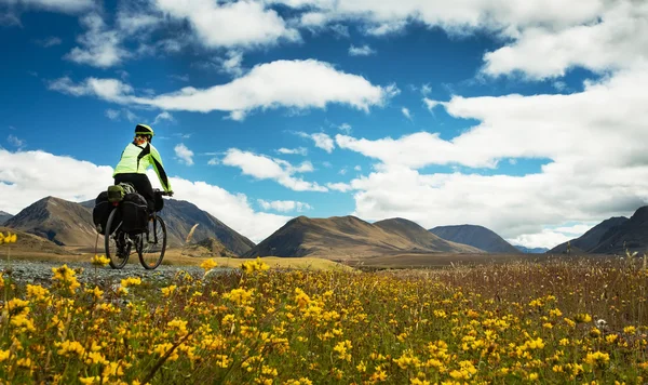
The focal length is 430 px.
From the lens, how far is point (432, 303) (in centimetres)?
972

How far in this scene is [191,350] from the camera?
10.3 ft

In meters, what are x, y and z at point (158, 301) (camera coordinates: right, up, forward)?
(-2.64, -1.73, 6.91)

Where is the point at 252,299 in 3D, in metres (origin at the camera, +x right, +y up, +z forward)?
(-0.86, -1.27, 5.20)

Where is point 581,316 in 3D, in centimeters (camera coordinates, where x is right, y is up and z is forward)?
(249, -120, 421)

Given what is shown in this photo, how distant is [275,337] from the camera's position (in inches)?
172

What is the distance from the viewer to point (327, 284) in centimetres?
1042

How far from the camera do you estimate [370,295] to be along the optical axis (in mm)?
10289

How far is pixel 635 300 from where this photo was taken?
1063 cm

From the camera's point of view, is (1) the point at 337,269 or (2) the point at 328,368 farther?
(1) the point at 337,269

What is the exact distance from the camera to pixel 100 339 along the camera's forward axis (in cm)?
360

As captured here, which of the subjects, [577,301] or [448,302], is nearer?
[448,302]

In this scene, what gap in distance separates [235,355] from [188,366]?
60cm

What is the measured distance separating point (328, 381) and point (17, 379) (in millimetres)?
2694

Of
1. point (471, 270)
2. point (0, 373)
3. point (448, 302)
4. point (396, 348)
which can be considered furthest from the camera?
point (471, 270)

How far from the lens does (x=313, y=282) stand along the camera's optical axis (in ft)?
35.6

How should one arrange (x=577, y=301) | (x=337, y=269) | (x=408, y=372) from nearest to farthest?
(x=408, y=372) < (x=577, y=301) < (x=337, y=269)

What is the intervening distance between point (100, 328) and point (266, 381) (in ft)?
6.04

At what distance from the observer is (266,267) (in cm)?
279

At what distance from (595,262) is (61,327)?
2039 cm

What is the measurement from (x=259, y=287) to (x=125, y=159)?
15.2 feet

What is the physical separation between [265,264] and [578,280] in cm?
1382

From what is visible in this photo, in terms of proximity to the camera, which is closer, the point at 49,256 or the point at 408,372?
the point at 408,372
